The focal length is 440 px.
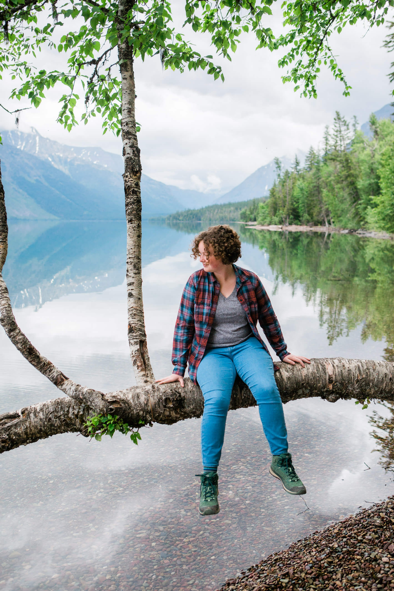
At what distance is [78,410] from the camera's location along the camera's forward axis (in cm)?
409

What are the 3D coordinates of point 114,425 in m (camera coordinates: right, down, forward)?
(-0.76, 1.18, 4.04)

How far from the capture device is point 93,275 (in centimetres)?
2709

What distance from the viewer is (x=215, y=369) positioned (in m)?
4.03

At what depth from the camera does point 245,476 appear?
5582 millimetres

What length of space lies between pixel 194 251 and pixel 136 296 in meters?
0.90

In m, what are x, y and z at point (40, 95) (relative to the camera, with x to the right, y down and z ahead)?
(-2.04, -2.61, 5.78)

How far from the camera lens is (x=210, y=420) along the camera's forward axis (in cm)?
373

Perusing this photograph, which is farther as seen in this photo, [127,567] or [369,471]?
[369,471]

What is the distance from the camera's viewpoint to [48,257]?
38.5m

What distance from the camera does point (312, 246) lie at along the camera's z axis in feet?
141

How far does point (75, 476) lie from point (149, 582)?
2302 millimetres

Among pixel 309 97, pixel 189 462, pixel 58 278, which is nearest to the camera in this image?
pixel 189 462

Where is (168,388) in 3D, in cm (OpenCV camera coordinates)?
(-27, 87, 418)

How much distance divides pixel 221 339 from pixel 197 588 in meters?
2.16

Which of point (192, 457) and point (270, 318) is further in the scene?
point (192, 457)

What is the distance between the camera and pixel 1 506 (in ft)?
17.3

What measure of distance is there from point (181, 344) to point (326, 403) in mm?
4522

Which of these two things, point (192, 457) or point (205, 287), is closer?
point (205, 287)

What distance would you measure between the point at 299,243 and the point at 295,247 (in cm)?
615

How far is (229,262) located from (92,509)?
329 cm

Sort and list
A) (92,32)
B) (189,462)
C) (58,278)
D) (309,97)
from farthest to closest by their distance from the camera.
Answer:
(58,278) → (309,97) → (189,462) → (92,32)

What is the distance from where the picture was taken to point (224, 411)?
3779 mm
